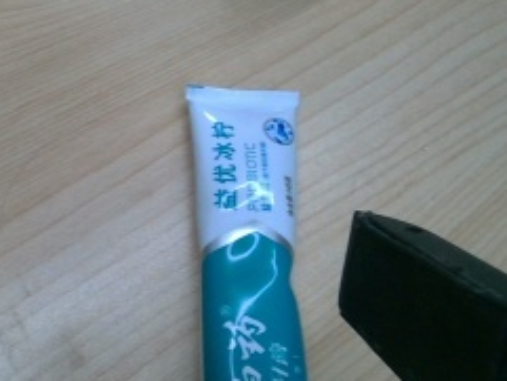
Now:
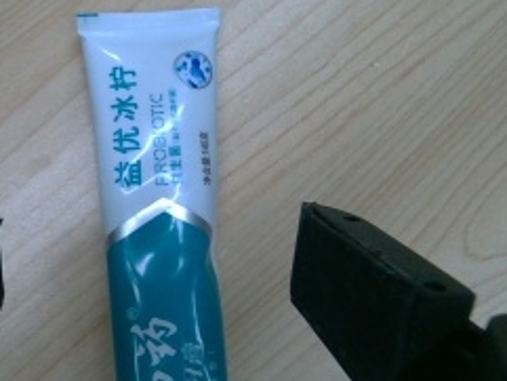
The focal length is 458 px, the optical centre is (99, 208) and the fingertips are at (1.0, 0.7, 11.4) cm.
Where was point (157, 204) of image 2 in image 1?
[249, 224]
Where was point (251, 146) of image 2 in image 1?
[323, 200]
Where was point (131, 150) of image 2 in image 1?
[229, 181]
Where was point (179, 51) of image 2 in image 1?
[268, 117]
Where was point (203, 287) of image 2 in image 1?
[287, 297]
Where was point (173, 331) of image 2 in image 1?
[262, 330]
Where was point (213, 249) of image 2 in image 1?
[294, 272]
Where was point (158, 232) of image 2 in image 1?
[249, 247]
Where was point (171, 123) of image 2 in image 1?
[262, 165]
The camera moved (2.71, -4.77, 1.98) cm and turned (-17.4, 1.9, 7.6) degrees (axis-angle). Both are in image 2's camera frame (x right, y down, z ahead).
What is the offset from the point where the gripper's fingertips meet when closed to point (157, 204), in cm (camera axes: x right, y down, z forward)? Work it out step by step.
Same point in image 1: (249, 224)
Lens distortion: small
Corrected for the turn = (249, 224) rotated by (17.4, -1.9, -7.6) degrees = (230, 63)
Shift in y = 63 - 204 = -141 px
Pixels from centre = 63 - 208 = -145 px
Depth = (focal length · move down - pixels from centre · move ahead) / shift = (458 · (-4.77) - (-145) · 1.98) / (-141) = (-2184.66 - (-287.1)) / (-141) = -1897.56 / (-141) = 13.5 cm
Right of the camera = (x - centre x) · depth / focal length = (157 - 99) · 13.5 / 458 = 1.7 cm
Down from the camera = (y - centre y) · depth / focal length = (204 - 208) · 13.5 / 458 = -0.1 cm
Offset = (right, down, depth) - fingertips = (1.7, -0.1, 13.5) - (1.0, 0.7, 11.4) = (0.7, -0.8, 2.1) cm
Would the fingertips close on that exact spot? no
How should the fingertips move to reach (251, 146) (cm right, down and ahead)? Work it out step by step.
Same point in image 1: (323, 200)
Lens distortion: small
Corrected for the turn = (323, 200) rotated by (17.4, -1.9, -7.6) degrees = (305, 26)
Shift in y = 26 - 146 = -120 px
Pixels from centre = 26 - 208 = -182 px
Depth = (focal length · move down - pixels from centre · move ahead) / shift = (458 · (-4.77) - (-182) · 1.98) / (-120) = (-2184.66 - (-360.36)) / (-120) = -1824.3 / (-120) = 15.2 cm
Right of the camera = (x - centre x) · depth / focal length = (251 - 99) · 15.2 / 458 = 5.0 cm
Down from the camera = (y - centre y) · depth / focal length = (146 - 208) · 15.2 / 458 = -2.1 cm
Offset = (right, down, depth) - fingertips = (5.0, -2.1, 15.2) - (1.0, 0.7, 11.4) = (4.0, -2.8, 3.8) cm
Would the fingertips close on that exact spot? no
